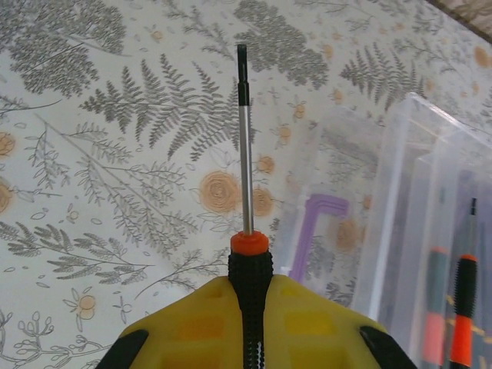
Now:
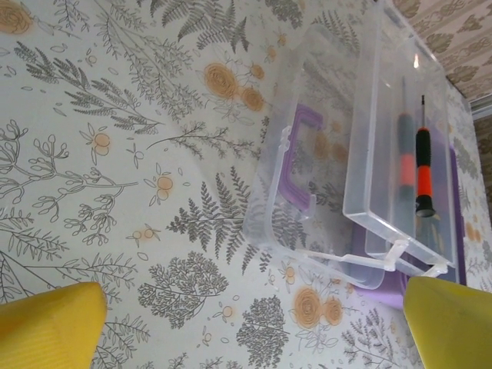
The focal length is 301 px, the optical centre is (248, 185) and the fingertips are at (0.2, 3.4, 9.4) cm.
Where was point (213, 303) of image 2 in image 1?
out of view
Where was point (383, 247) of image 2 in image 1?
out of view
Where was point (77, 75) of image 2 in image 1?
[58, 239]
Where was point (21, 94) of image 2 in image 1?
[4, 278]
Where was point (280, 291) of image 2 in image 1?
out of view
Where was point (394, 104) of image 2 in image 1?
[428, 227]
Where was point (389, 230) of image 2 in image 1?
out of view
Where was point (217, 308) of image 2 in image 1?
out of view
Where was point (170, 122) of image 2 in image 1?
[160, 261]
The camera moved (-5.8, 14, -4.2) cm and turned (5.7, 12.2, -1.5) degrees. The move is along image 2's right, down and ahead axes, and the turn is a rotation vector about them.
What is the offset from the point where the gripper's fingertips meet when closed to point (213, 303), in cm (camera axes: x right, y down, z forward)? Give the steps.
Match in image 1: out of view, so can't triangulate
Depth by eye ≈ 25.0 cm
Right of the camera = (x - centre x) * depth / focal length = (213 - 248) * 25.0 / 301 = -2.9 cm
Down from the camera = (y - centre y) * depth / focal length = (303 - 185) * 25.0 / 301 = 9.8 cm
From the fingertips = (right, down, depth) - fingertips = (-2.9, 9.8, 25.0) - (0.2, 3.4, 9.4) = (-3.1, 6.4, 15.6) cm
Is that point where the fingertips would close? no
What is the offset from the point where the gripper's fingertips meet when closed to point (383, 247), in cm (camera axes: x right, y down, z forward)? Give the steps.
Match in image 1: out of view, so can't triangulate
Depth by eye ≈ 24.7 cm
Right of the camera ≈ 11.2 cm
Down from the camera ≈ 5.2 cm
From the fingertips = (right, down, depth) - fingertips = (11.2, 5.2, 24.7) - (0.2, 3.4, 9.4) = (11.0, 1.8, 15.3) cm
Is that point where the fingertips would close? no
